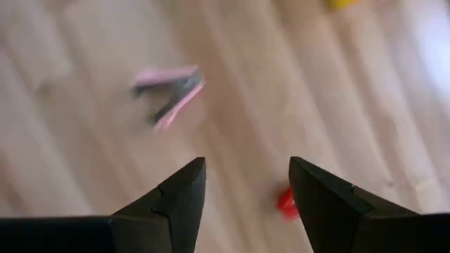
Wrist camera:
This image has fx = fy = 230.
- displacement to the red stapler, fingertip origin, gripper axes
(Unit: cm) Number only. Positive means left and up and forward.
= [-4.2, -8.2, 7.5]
